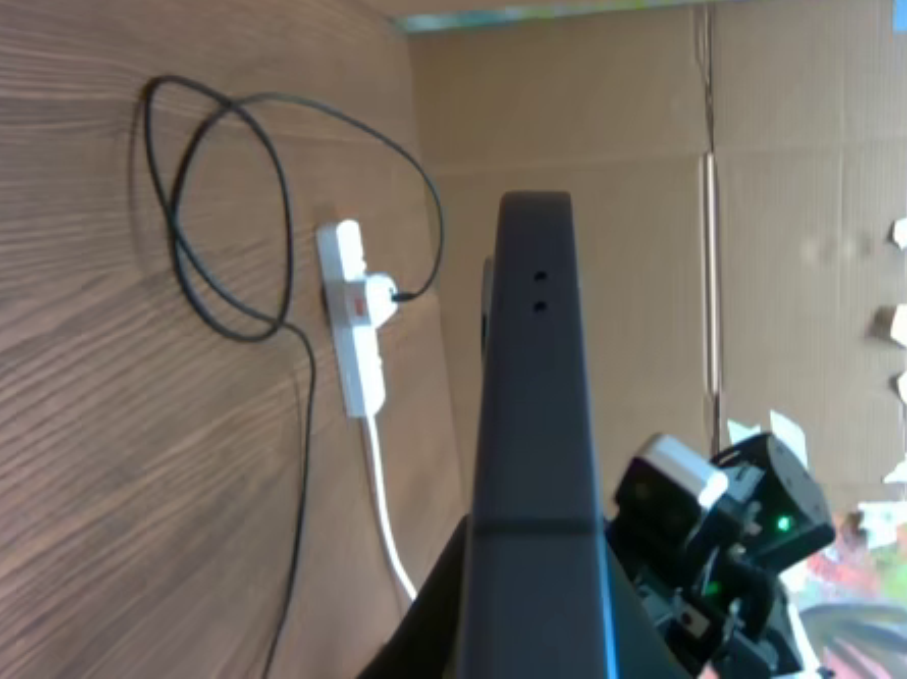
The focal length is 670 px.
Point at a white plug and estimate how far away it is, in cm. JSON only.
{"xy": [359, 292], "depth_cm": 66.1}
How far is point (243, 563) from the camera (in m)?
0.503
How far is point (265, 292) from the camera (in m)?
0.560
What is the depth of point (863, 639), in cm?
117.0
